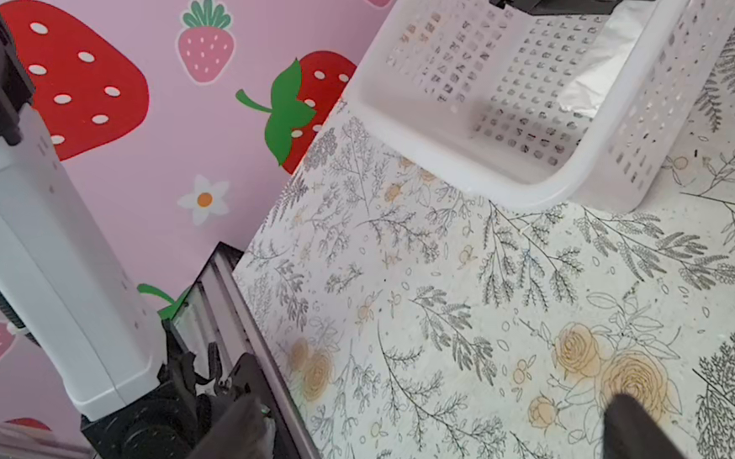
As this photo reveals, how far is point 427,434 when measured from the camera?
40.6 centimetres

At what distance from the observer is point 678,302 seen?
30.1 centimetres

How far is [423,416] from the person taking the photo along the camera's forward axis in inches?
16.34

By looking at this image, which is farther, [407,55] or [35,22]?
[35,22]

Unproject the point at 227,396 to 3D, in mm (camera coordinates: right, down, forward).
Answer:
(-123, 135, 578)

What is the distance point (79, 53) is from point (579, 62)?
534mm

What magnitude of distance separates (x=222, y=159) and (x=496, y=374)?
48.7 centimetres

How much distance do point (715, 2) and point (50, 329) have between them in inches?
16.92

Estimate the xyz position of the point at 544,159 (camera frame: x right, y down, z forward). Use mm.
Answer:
(133, -50, 409)

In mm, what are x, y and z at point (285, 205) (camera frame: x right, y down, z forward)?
(-94, -33, 700)

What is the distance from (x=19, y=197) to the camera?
1.096 feet

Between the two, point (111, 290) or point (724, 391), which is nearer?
point (724, 391)

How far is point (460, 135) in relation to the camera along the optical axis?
493mm

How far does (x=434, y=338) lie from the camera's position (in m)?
0.434

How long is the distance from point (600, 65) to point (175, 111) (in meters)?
0.514

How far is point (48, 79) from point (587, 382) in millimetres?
608

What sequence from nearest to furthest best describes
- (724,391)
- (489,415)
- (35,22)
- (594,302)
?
1. (724,391)
2. (594,302)
3. (489,415)
4. (35,22)

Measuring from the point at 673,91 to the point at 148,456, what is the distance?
408 millimetres

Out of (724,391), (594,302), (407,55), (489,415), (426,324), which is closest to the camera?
(724,391)

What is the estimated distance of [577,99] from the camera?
0.399 meters

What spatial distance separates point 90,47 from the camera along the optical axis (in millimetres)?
640

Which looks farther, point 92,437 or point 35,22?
point 35,22

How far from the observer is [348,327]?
516 millimetres
